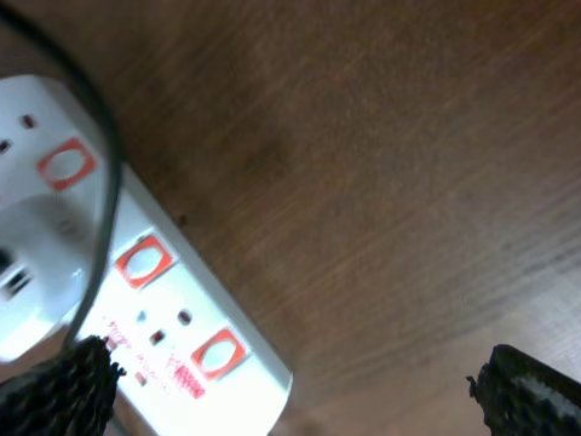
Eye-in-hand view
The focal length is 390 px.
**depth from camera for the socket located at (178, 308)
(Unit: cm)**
18.0 centimeters

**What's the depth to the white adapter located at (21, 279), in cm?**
15.0 centimeters

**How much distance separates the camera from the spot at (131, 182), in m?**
0.185 meters

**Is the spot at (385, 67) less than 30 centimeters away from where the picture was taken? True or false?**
true

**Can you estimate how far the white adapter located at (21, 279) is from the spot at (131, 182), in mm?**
60 millimeters

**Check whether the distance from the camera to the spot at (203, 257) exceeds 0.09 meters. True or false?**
true

